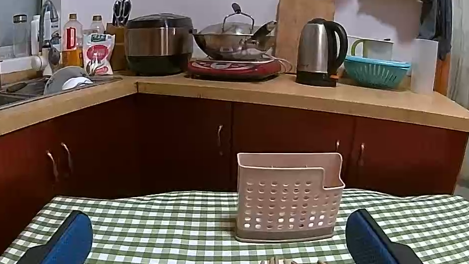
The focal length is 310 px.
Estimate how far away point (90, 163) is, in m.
0.874
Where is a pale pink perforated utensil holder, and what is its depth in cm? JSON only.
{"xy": [290, 193], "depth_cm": 48.3}
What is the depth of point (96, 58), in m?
1.204
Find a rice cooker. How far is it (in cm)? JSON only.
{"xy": [157, 40], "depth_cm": 112.4}
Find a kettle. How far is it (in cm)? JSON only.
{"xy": [323, 40], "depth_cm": 97.6}
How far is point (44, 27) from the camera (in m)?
1.131
